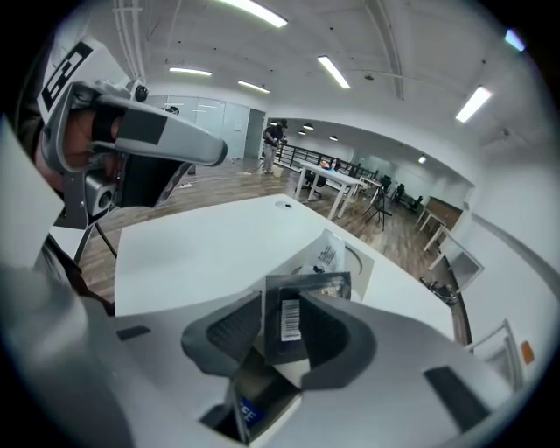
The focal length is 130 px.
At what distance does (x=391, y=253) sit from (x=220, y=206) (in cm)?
242.4

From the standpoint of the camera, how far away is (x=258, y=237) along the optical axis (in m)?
0.31

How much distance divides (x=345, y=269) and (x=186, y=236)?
1.047 feet

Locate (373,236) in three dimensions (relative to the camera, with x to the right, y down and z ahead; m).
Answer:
(1.594, 0.173, 2.020)

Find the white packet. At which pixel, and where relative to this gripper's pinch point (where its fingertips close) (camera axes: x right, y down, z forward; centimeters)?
[329, 255], offset (5.9, -2.3, 2.8)

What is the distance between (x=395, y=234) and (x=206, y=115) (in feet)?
21.93

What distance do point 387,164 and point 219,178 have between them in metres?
5.74

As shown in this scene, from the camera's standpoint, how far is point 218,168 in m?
3.51

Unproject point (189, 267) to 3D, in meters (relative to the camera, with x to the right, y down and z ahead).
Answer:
(-0.163, 0.072, 0.203)

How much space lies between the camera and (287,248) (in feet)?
0.99

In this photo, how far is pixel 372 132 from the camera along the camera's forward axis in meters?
2.80

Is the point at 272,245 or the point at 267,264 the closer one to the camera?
the point at 267,264

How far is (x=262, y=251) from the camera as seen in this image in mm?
279

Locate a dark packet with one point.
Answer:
[282, 350]

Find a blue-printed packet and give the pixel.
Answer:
[248, 408]

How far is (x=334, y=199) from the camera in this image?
3.16 m

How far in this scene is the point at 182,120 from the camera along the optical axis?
6.1 cm

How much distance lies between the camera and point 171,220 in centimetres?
28.4

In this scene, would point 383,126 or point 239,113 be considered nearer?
point 383,126

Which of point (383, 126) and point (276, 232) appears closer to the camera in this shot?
point (276, 232)
